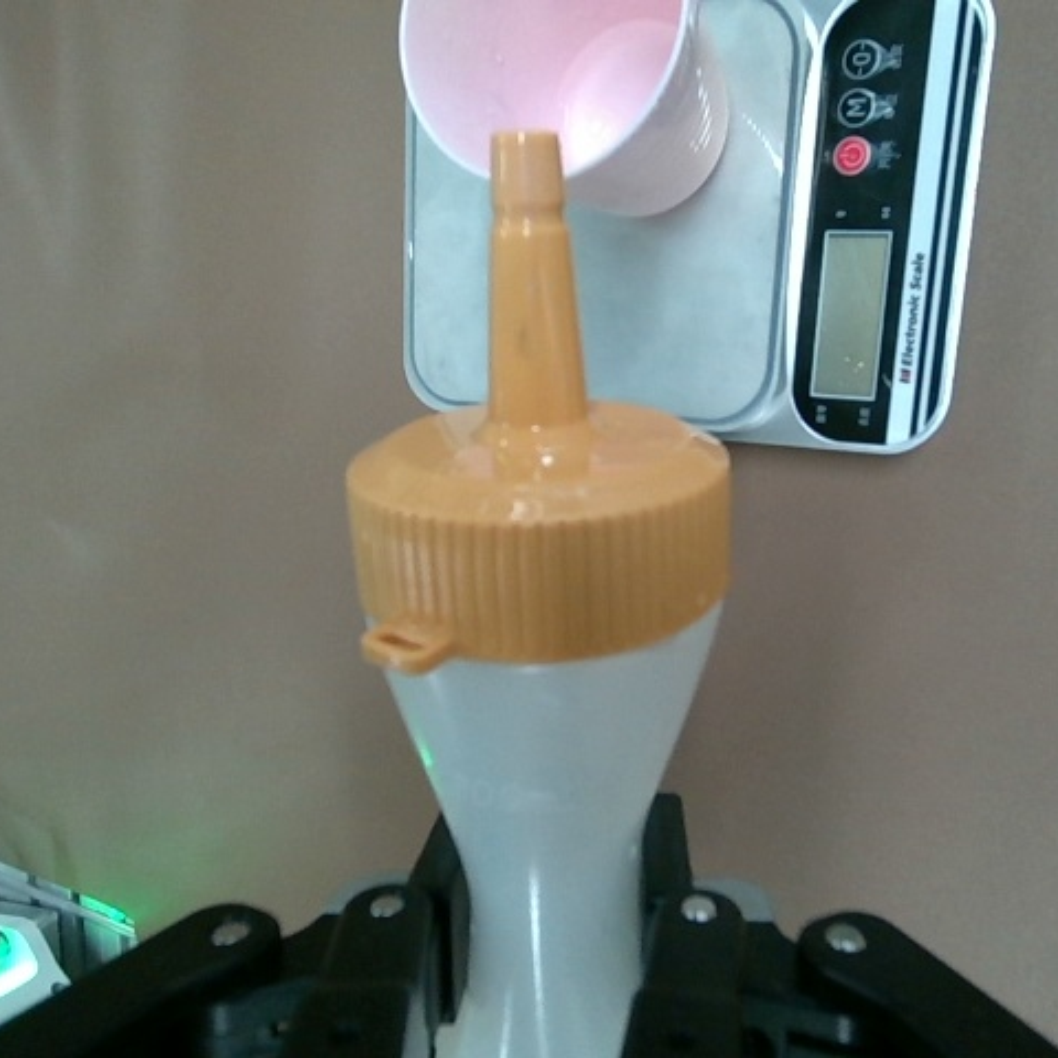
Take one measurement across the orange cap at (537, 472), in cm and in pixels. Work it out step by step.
True size: about 6.3 cm
Edges: (502, 136), (557, 660)
Size in pixels = sqrt((557 - 502)^2 + (660 - 136)^2) = 527 px
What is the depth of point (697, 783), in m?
0.352
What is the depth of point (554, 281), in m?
0.104
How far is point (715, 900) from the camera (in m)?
0.118
